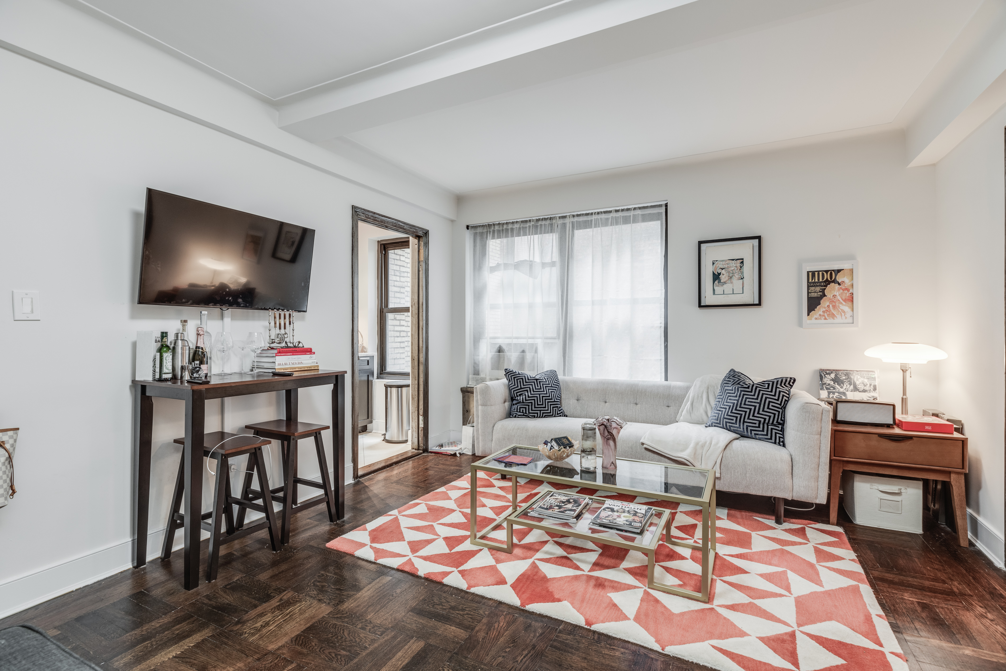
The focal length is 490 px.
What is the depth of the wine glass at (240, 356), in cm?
289.5
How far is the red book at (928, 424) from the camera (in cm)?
280.9
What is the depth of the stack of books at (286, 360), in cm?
284.2
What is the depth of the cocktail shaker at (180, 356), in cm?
244.3
